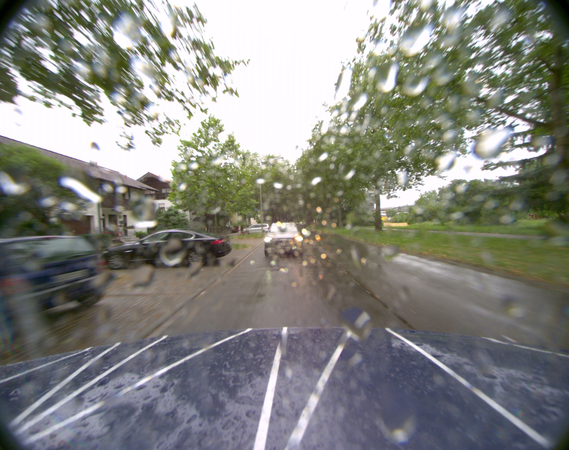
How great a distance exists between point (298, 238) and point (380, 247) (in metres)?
5.69

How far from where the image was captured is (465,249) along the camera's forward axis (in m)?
8.89

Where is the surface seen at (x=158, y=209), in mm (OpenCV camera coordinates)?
(-19086, -2708, 30091)

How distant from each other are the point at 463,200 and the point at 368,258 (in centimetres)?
3098

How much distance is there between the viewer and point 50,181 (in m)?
9.69

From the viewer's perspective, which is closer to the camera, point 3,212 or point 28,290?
point 28,290

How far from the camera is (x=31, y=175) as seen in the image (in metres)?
9.16

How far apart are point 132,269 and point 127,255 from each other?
110 centimetres

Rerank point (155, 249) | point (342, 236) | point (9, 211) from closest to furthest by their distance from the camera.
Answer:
point (155, 249), point (9, 211), point (342, 236)

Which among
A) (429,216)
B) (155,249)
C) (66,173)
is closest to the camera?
(155,249)

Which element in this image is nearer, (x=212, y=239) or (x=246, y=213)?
(x=212, y=239)

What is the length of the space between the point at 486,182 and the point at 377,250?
28.4 m

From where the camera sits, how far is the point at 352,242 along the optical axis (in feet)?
56.6

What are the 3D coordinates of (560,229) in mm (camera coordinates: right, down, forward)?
(22362, 151, 16258)

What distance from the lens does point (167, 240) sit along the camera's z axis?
24.6ft

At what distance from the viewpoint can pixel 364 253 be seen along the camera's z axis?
10559mm

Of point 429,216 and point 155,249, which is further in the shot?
point 429,216

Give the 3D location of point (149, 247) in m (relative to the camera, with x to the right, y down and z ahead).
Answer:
(-4.99, 0.73, 7.34)

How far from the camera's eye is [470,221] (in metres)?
29.4

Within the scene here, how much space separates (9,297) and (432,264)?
10.5m

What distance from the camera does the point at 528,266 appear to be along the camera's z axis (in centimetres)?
568

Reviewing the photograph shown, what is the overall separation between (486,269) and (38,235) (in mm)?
20260

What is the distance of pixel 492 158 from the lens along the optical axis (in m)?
10.5
